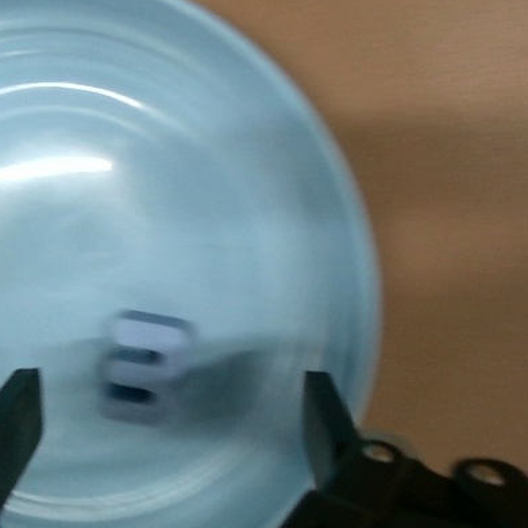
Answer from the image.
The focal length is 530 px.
The horizontal and vertical correction to target the blue plate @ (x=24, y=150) is 1.9 in to the left and 3.2 in up.
The axial distance from the jaws to the blue plate is 0.5 in.
